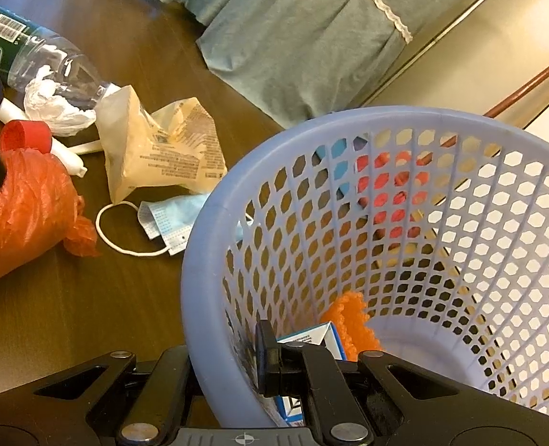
the lavender basket at <341, 124> depth from viewpoint: 19.6 centimetres
the point at <367, 14> depth estimate: 65.6 centimetres
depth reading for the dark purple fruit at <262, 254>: dark purple fruit not found
the point at <15, 77> distance to camera: 24.2 centimetres
